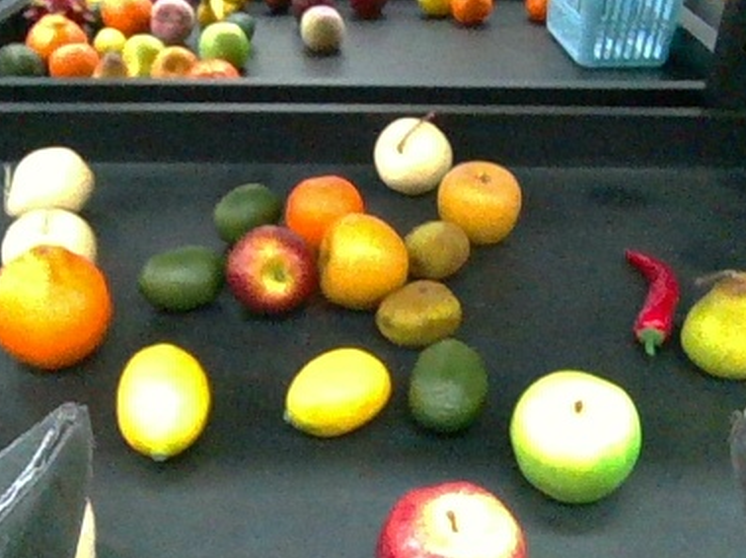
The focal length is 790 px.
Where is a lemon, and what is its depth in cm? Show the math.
Position in the image: (162, 397)
Endpoints: (163, 344), (163, 460)
Apparent size = 460 − 344 = 116 px
Real size ≈ 9.0 cm
Distance from the camera = focal length × real size / apparent size = 790 × 9.0 / 116 = 61.3 cm
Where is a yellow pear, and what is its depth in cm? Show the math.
Position in the image: (731, 326)
Endpoints: (732, 271), (732, 379)
Apparent size = 379 − 271 = 108 px
Real size ≈ 9.5 cm
Distance from the camera = focal length × real size / apparent size = 790 × 9.5 / 108 = 69.5 cm
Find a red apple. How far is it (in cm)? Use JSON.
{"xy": [450, 557], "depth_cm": 44.8}
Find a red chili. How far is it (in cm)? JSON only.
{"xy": [654, 302], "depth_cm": 72.4}
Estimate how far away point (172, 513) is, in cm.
55.9
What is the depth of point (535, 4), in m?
1.736
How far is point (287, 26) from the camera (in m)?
1.746
